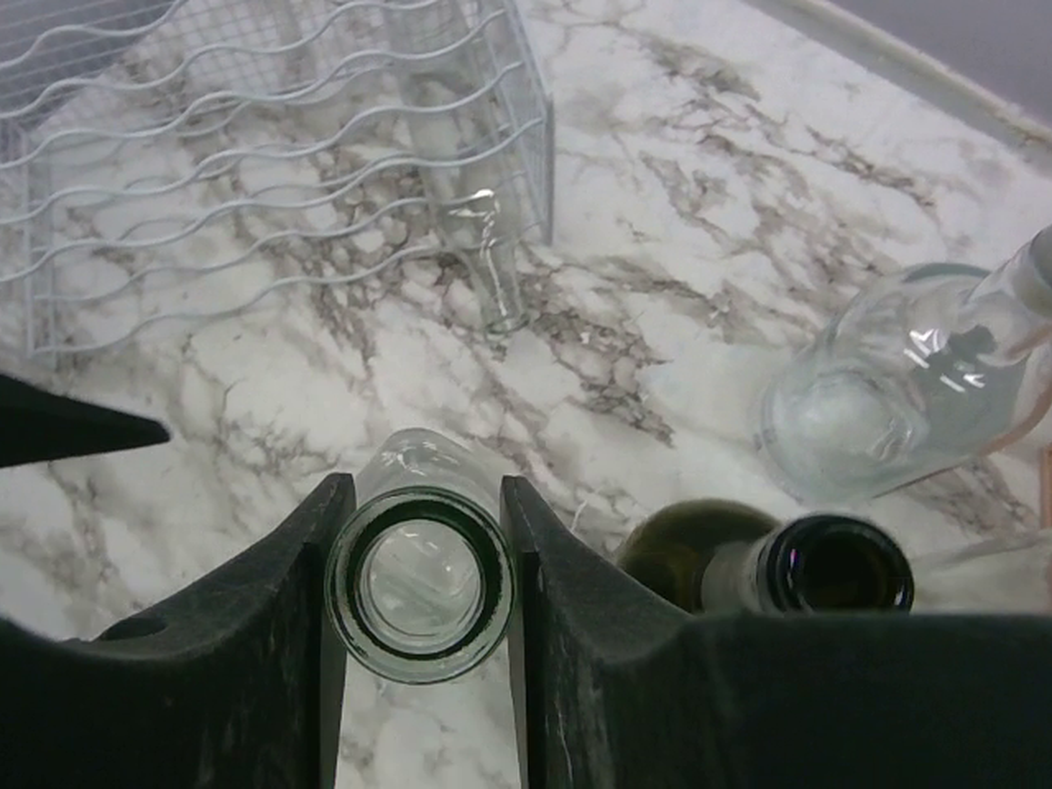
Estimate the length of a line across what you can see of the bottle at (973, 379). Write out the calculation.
True span ≈ 8.5 cm
Edges: (929, 264), (999, 447)
Apparent span = √((999 − 929)² + (447 − 264)²) = 196 px
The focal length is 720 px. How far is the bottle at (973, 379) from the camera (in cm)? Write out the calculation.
Depth = focal length × true span / apparent span = 720 × 8.5 / 196 = 31.2 cm
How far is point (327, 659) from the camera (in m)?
0.114
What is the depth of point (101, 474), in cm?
48.1
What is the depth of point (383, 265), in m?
0.500
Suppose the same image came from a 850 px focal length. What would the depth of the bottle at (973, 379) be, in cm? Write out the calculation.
Depth = focal length × true span / apparent span = 850 × 8.5 / 196 = 36.9 cm
